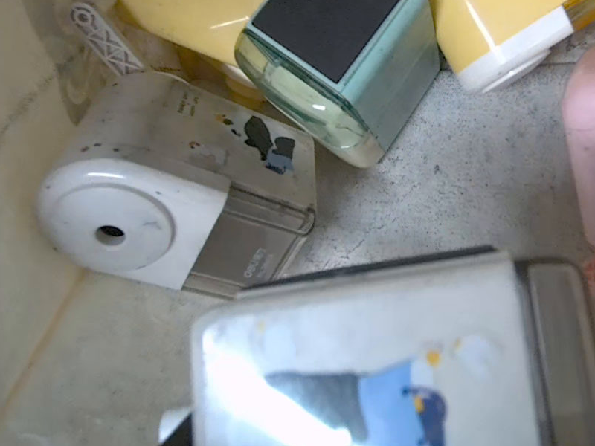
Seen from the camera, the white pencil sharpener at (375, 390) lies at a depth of seven centimetres.
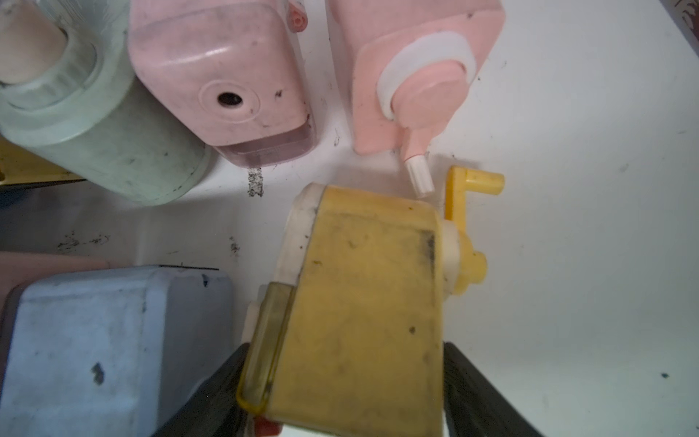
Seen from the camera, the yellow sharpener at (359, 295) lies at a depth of eight centimetres.
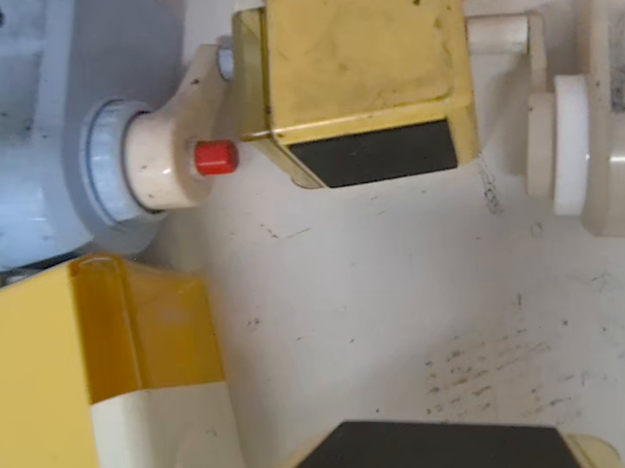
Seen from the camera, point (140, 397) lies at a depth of fifteen centimetres.
